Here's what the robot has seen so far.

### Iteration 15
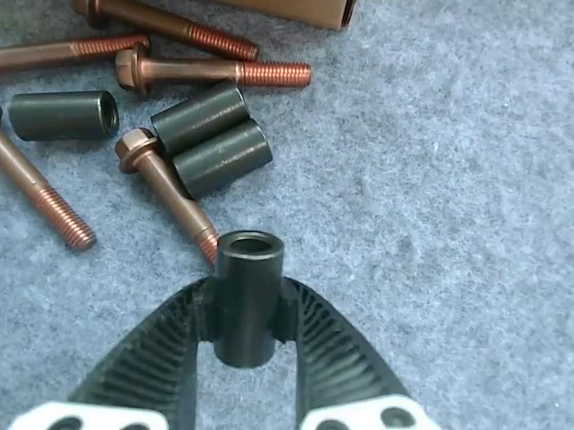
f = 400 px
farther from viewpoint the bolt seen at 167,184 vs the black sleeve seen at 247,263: the bolt
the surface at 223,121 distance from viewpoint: 15 cm
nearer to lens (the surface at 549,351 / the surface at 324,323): the surface at 324,323

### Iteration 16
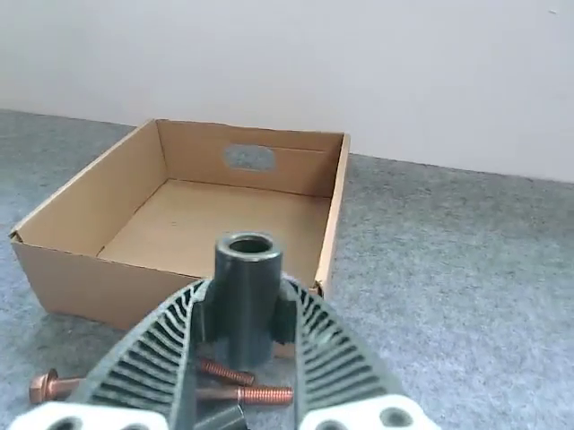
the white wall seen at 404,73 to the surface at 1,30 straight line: 48 cm
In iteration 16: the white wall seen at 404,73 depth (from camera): 40 cm

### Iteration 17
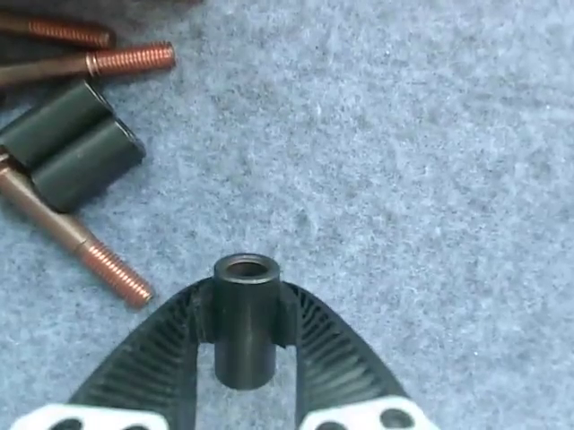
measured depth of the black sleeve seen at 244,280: 11 cm

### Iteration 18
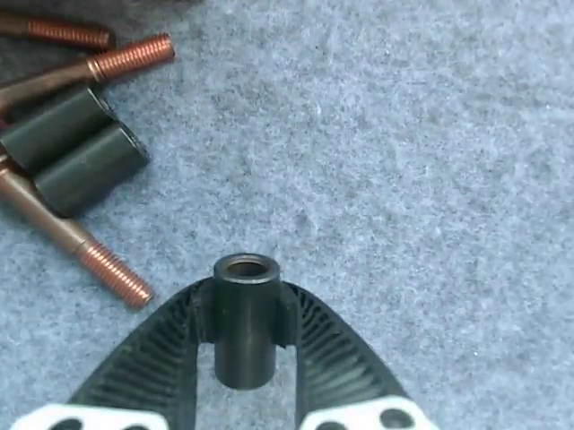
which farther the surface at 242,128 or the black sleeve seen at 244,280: the surface at 242,128
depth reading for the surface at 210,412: 14 cm

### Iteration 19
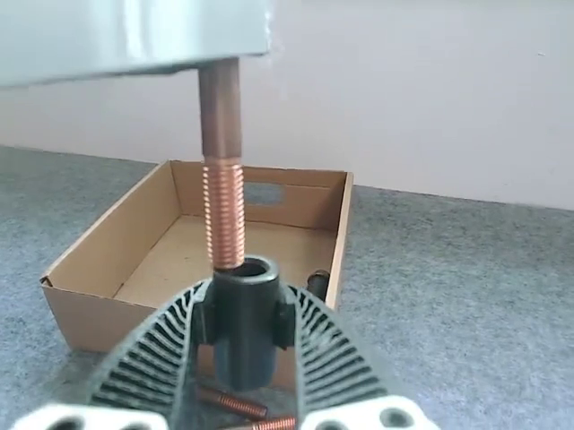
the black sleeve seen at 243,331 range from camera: 11 cm
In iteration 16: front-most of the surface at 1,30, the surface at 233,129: the surface at 233,129
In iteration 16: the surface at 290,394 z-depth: 22 cm
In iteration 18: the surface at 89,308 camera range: 14 cm
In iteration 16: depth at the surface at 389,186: 40 cm
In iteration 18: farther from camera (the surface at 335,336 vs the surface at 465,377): the surface at 465,377
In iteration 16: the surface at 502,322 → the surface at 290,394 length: 15 cm
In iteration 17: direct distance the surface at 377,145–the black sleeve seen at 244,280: 8 cm
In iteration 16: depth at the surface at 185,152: 38 cm
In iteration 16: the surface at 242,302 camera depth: 11 cm
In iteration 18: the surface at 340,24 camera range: 15 cm
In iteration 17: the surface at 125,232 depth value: 15 cm
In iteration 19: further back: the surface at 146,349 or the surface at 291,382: the surface at 291,382
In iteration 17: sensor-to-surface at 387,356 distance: 15 cm
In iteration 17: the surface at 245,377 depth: 12 cm
